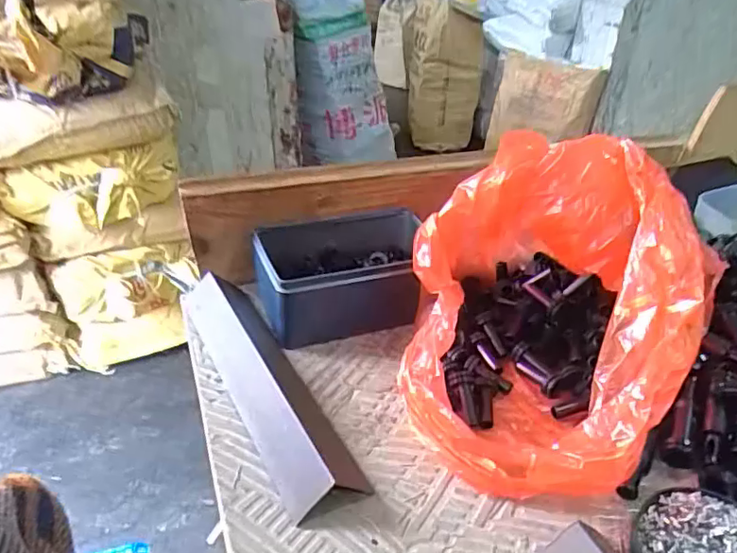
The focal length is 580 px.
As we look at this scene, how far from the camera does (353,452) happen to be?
0.373 metres

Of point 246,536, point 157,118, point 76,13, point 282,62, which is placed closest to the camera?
point 246,536

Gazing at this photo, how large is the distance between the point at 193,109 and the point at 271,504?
6.879 ft

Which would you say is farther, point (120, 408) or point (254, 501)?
point (120, 408)

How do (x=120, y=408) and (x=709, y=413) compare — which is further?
(x=120, y=408)

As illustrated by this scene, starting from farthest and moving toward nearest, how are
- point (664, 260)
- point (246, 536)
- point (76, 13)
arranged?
point (76, 13) > point (664, 260) > point (246, 536)

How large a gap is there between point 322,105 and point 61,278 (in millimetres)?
1362

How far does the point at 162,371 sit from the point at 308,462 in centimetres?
151.2

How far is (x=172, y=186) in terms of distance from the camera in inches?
64.29

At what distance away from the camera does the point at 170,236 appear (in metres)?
1.624

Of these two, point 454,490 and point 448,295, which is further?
point 448,295

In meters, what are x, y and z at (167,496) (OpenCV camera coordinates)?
(-0.451, 0.499, 1.320)

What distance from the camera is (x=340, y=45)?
2.345 meters

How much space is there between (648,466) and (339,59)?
223.5 centimetres

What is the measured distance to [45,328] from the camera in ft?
5.339

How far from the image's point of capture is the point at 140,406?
1599 millimetres

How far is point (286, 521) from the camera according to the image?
12.86 inches

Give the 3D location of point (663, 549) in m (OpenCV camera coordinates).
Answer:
(0.165, 0.152, 0.300)

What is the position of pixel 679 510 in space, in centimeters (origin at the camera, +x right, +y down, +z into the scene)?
(18.4, 13.8, 31.9)

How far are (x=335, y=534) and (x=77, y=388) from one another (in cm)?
154.1

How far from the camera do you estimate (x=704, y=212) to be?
1.751 feet

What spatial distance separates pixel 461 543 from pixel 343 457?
0.327 feet

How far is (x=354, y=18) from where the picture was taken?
222.3cm
